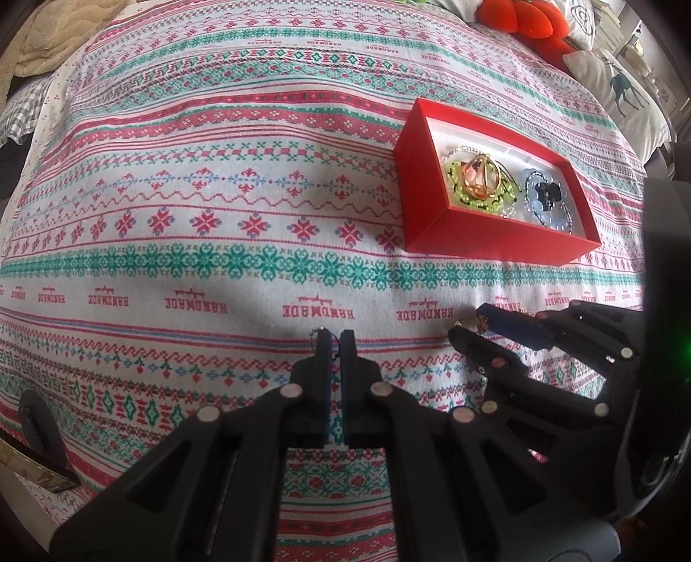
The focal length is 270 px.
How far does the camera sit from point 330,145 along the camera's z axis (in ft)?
0.588

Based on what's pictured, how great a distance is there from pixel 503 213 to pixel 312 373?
0.157 meters

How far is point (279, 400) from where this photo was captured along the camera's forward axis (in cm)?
7.3

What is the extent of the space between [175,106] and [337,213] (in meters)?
0.182

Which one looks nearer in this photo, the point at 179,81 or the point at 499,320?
the point at 499,320

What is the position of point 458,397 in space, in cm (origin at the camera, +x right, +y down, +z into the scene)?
(7.9, 7.9, 14.4)

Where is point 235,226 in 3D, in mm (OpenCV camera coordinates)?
(-56, -27, 143)

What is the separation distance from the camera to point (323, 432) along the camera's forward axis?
0.212 feet

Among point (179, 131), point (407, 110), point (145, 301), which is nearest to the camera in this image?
point (145, 301)

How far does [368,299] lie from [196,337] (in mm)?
103

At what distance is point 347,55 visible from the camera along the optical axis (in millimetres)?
201

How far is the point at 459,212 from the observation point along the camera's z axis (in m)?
0.122

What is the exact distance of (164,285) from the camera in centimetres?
12.9

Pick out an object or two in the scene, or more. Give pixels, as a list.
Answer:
- orange plush cushion [524, 19]

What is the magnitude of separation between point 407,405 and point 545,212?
7.32 inches

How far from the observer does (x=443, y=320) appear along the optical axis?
0.534 feet

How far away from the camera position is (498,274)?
17.7 cm

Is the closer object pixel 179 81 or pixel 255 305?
pixel 255 305
